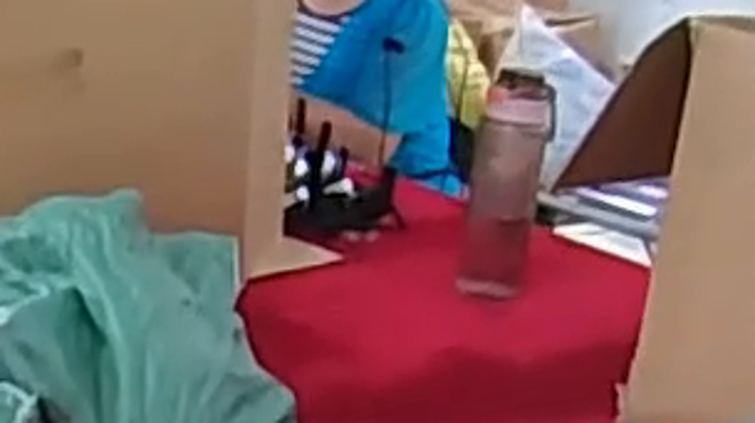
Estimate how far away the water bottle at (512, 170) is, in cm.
173.8
